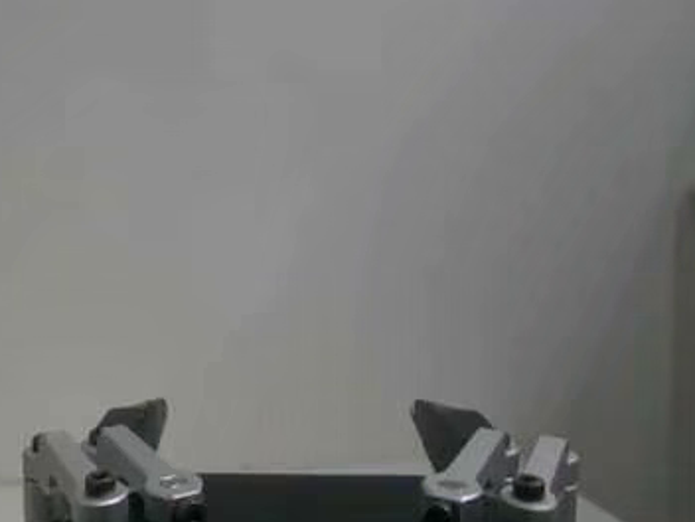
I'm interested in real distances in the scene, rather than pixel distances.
measured distance pixel (532, 331) to pixel (678, 461) - 22.1cm.
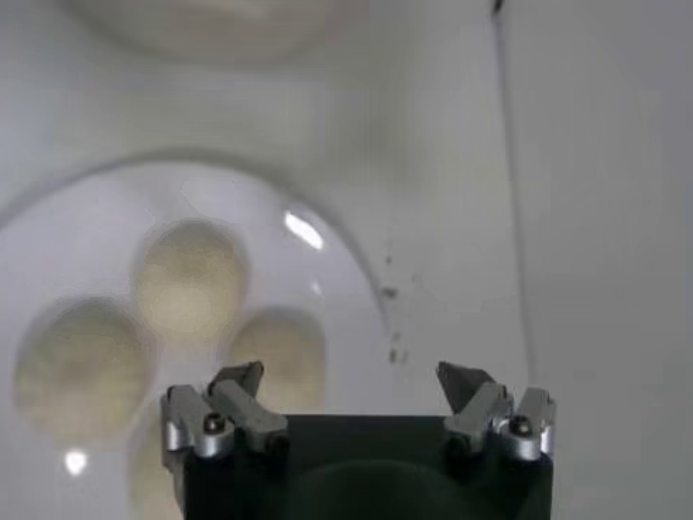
measured distance pixel (89, 318) to pixel (194, 262) - 8.1cm.
